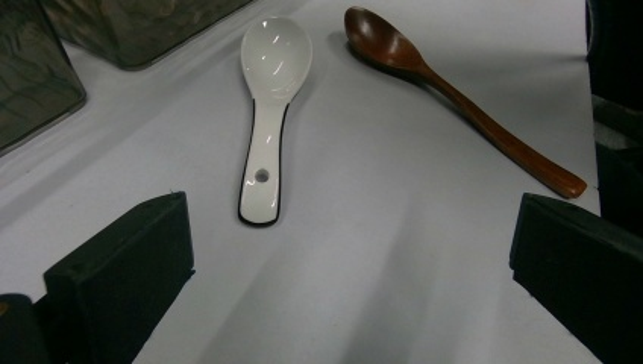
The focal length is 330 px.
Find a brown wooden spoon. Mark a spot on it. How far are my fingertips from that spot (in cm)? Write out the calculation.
Where the fingertips would meet: at (349, 203), depth ≈ 11.4 cm
Brown wooden spoon: at (455, 91), depth ≈ 20.1 cm
Ahead = object depth - fingertip depth = 20.1 - 11.4 = 8.7 cm
Right of the fingertips ≈ 7.2 cm
Down from the fingertips ≈ -6.3 cm
Distance = sqrt(ahead^2 + right^2 + down^2) = sqrt(8.7^2 + 7.2^2 + (-6.3)^2) = 12.9 cm
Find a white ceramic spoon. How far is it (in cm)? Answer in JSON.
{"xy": [261, 130], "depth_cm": 15.5}
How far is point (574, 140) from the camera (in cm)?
20.6
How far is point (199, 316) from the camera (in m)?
0.115
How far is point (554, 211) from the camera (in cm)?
7.1
